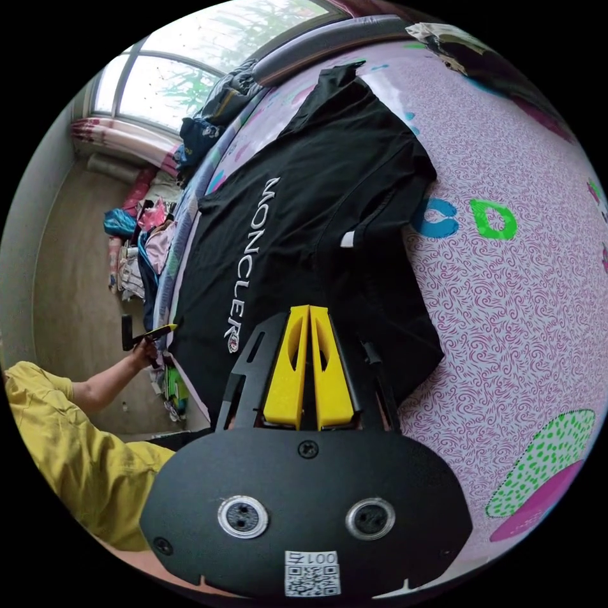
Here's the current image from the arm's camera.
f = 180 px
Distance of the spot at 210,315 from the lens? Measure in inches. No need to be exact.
about 13 in
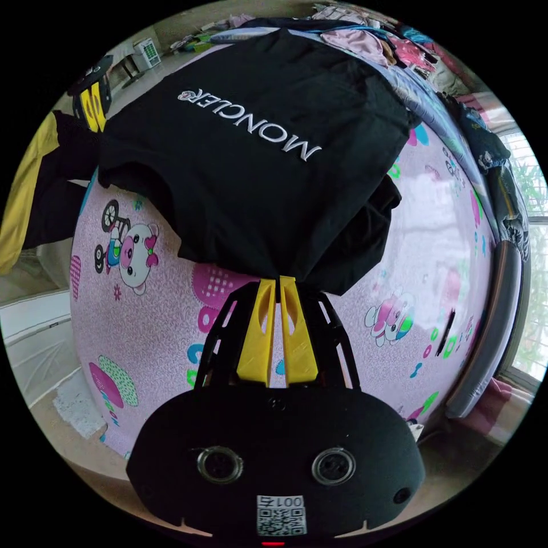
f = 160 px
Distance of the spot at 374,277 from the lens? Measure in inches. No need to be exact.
about 8 in
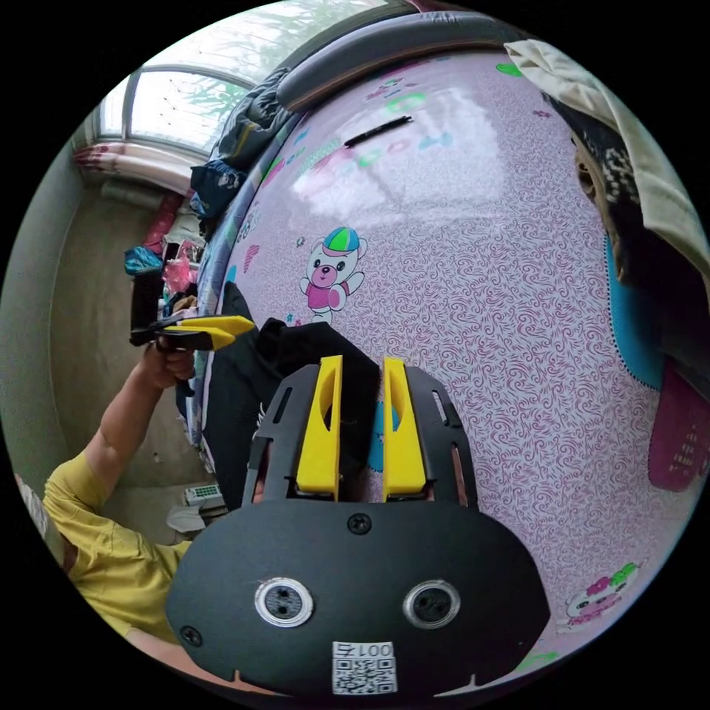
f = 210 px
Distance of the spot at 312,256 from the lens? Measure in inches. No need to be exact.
about 13 in
